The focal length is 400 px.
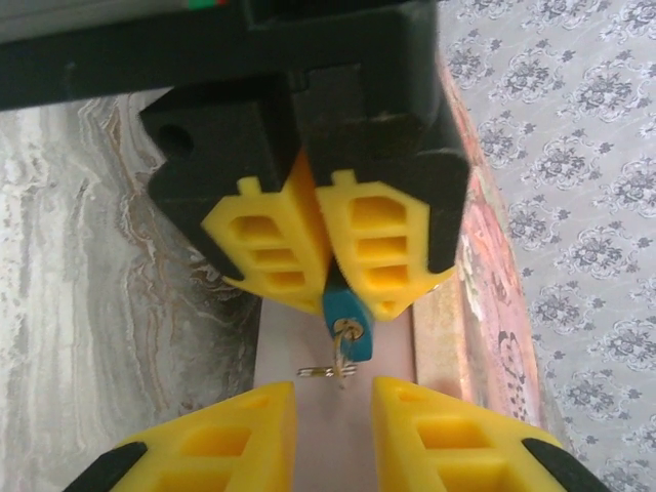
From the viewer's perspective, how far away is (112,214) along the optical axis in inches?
6.89

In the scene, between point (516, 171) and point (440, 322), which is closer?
point (440, 322)

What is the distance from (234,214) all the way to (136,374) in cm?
12.2

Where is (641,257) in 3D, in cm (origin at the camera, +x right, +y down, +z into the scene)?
(35.8, 1.3, 45.5)

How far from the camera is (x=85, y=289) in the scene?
15.9cm

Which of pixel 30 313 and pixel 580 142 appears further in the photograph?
pixel 580 142

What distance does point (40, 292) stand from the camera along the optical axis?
148 mm

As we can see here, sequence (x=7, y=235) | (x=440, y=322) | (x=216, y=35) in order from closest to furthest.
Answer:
(x=216, y=35) → (x=440, y=322) → (x=7, y=235)

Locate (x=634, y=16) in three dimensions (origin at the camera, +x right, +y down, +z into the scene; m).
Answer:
(0.325, -0.244, 0.423)

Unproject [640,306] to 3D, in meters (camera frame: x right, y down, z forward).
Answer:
(0.363, 0.071, 0.463)

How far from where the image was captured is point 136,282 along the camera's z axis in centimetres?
17.4

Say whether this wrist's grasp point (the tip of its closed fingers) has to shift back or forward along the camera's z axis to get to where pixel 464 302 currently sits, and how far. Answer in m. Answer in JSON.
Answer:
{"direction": "forward", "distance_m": 0.045}

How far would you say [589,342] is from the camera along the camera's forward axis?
501 mm

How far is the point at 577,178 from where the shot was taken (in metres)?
0.48

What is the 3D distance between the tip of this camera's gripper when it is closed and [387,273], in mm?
32

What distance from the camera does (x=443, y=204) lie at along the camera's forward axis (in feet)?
0.22

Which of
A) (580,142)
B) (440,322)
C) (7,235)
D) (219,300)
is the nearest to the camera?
(440,322)

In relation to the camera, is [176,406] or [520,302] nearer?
[176,406]

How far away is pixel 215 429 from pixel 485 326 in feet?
0.39

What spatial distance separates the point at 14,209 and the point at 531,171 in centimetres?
52.5

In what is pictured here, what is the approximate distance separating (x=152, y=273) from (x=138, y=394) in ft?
0.17

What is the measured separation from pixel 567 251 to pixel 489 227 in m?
0.34

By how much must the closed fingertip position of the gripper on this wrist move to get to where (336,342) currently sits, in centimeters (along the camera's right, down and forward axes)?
(0.1, -0.9, 1.8)

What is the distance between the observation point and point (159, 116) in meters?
0.06

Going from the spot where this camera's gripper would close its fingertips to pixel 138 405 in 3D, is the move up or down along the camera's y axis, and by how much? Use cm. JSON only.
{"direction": "down", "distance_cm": 2.9}

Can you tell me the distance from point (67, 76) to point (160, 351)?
142 millimetres

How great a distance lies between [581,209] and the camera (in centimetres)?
48.1
